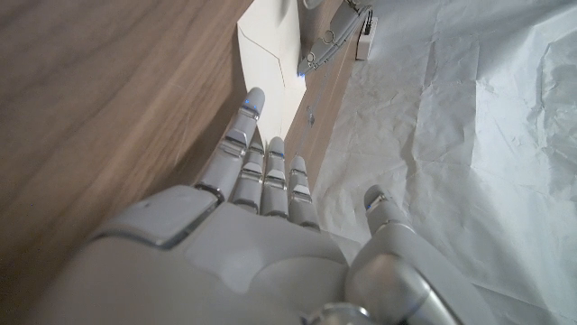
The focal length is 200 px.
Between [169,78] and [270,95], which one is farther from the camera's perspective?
[270,95]

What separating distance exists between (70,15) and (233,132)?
0.069 metres

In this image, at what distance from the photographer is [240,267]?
57mm

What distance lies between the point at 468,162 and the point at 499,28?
47.3 centimetres

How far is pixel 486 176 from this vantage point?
0.463 metres

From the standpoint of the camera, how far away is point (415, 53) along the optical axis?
0.683 metres

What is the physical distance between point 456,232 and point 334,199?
0.278m

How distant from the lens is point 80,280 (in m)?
0.045

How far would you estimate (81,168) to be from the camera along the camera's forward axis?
0.281 ft

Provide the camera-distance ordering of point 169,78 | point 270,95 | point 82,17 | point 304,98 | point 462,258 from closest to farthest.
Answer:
point 82,17, point 169,78, point 270,95, point 304,98, point 462,258

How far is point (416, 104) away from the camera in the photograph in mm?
590

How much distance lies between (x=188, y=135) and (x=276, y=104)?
5.07 inches

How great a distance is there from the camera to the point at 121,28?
0.283ft

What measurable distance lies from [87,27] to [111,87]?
0.020 m

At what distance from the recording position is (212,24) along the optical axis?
0.130 metres

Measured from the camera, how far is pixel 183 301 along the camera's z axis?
0.151 feet

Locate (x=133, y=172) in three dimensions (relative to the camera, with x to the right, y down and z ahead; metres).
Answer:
(-0.084, 0.002, 0.107)

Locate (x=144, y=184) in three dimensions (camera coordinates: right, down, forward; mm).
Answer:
(-84, 8, 114)

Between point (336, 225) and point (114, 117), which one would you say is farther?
point (336, 225)

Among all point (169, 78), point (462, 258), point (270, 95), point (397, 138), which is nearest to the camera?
point (169, 78)

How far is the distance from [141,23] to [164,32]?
0.039ft

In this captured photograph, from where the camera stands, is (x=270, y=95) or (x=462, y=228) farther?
(x=462, y=228)

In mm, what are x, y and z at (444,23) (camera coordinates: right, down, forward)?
(543, -484, 717)
